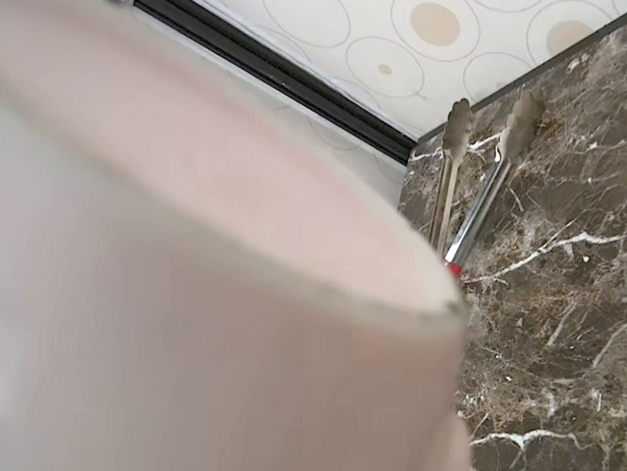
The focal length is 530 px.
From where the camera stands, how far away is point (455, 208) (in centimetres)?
62.9

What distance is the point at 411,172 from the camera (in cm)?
77.8

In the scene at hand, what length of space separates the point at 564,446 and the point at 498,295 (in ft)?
0.550

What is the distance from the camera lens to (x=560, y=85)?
52.7 cm

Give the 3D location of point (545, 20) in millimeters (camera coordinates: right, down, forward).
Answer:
(250, -215, 561)

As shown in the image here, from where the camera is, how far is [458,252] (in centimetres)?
56.0

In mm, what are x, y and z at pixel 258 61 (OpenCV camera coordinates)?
(-59, -207, 776)

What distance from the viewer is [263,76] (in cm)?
78.5

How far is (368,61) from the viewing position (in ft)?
2.402

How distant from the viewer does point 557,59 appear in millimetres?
564

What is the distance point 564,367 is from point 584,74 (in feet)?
0.913

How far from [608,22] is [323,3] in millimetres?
322

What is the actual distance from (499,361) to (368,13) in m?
0.410

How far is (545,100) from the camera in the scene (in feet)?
1.770

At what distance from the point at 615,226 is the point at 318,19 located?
1.457ft

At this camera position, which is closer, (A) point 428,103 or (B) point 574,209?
(B) point 574,209

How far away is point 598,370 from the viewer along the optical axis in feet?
1.170

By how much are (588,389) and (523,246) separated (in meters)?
0.164

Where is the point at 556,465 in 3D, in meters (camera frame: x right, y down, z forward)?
(0.184, 0.164, 0.360)
